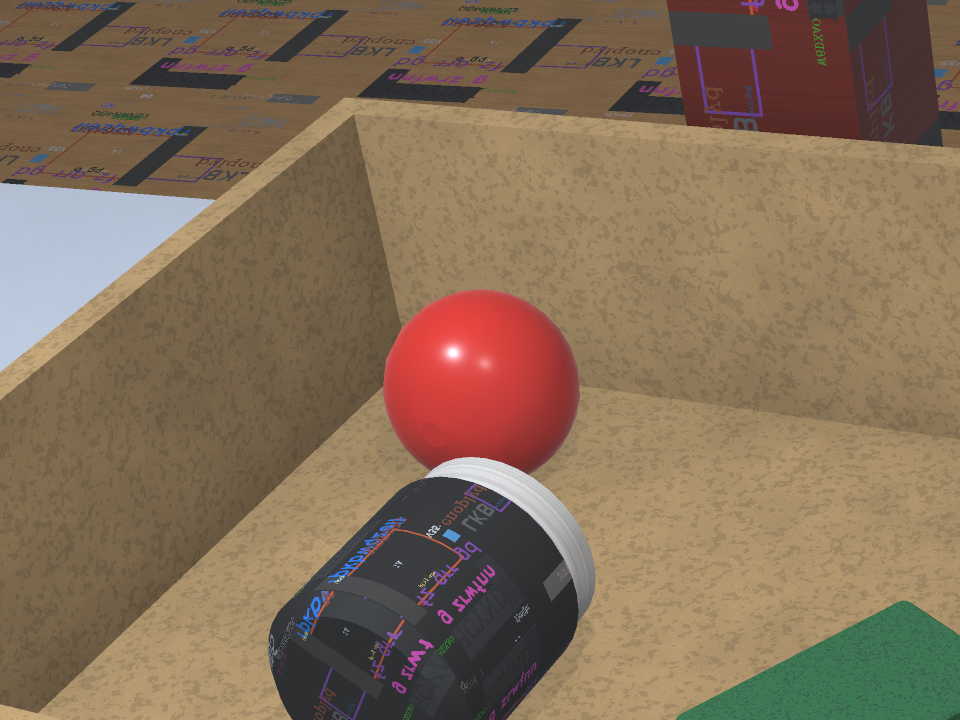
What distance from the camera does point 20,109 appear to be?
339.9 centimetres

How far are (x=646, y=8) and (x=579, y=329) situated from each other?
2222mm

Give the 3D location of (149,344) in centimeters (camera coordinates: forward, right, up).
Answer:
(104.7, -12.3, 0.6)

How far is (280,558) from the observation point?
1079 mm

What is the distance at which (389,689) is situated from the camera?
0.906 metres

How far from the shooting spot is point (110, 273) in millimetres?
1333

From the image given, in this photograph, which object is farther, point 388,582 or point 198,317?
point 198,317

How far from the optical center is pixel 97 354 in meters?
1.023

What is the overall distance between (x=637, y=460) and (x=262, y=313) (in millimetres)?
158

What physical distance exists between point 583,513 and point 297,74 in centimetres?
231.7

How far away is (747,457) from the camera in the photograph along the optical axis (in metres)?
1.081

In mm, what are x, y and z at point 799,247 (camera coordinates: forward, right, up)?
(1058, 120, 42)

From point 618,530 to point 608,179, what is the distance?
13.9 cm

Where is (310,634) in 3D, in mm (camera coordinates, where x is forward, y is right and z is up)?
(913, -55, -89)

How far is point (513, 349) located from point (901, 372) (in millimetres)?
147

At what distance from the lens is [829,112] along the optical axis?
1.052 metres

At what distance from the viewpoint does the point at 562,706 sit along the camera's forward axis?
0.963 m

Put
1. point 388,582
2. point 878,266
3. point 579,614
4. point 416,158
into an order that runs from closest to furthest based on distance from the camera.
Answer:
point 388,582, point 579,614, point 878,266, point 416,158

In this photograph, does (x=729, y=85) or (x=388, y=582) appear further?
(x=729, y=85)

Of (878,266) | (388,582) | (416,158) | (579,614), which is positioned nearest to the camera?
(388,582)

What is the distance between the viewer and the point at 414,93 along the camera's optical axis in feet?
10.573

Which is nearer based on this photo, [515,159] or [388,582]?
[388,582]

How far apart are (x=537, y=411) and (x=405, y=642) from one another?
0.184 metres
